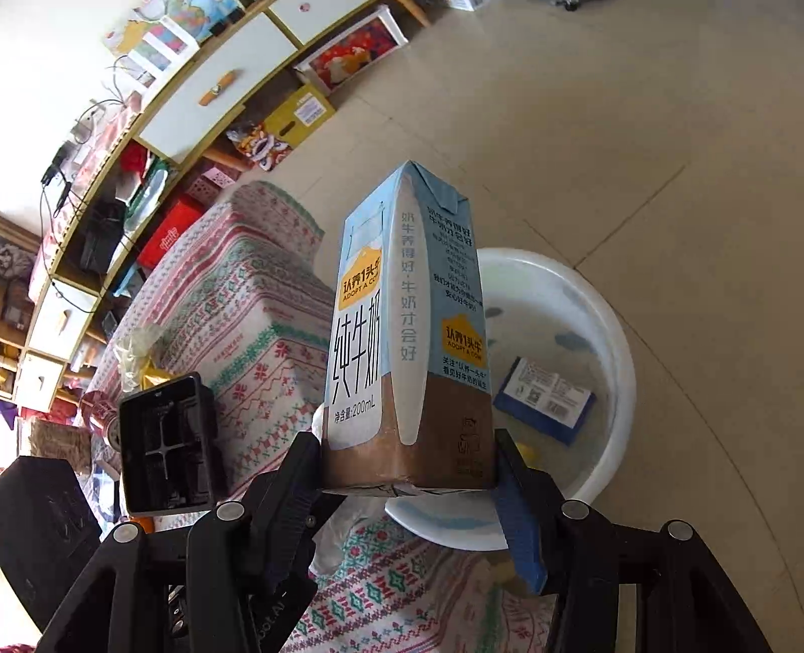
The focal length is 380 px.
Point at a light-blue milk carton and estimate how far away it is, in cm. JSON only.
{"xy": [407, 342], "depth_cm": 8.5}
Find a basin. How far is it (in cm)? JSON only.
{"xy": [615, 327], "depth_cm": 19.5}
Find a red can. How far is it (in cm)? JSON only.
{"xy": [102, 419], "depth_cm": 34.7}
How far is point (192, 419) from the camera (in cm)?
29.0
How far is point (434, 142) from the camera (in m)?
0.734
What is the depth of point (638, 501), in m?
0.402
